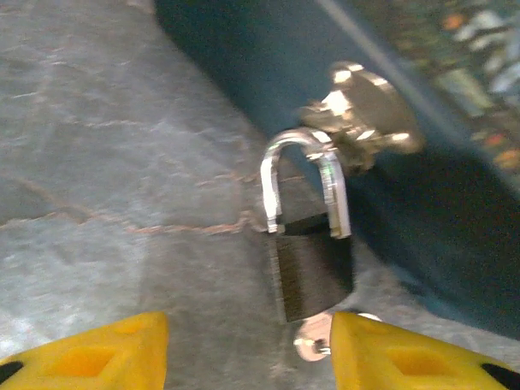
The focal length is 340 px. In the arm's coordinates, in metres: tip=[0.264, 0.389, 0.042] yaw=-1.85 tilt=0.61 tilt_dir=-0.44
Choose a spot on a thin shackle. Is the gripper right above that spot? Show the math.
Thin shackle: at (317, 145)
Going straight down, the gripper lands at: (243, 313)
Offset right in the image ~ 0.014 m
Offset up in the image ~ 0.047 m
Image right, in the arm's axes = (cos(yaw), sin(yaw)) = (cos(-1.85), sin(-1.85)) = (-0.276, -0.961)
Image up, in the arm's axes = (-sin(yaw), cos(yaw)) = (0.961, -0.276)
Move = offset right * image right + offset up * image up = 0.014 * (-0.276, -0.961) + 0.047 * (0.961, -0.276) = (0.041, -0.026) m
Goal = tip + move = (0.264, 0.389) + (0.041, -0.026) = (0.305, 0.363) m
Distance to move = sqrt(0.041**2 + (-0.026)**2) = 0.049 m
Lined up (within 0.02 m)? 0.049 >= 0.02, so no
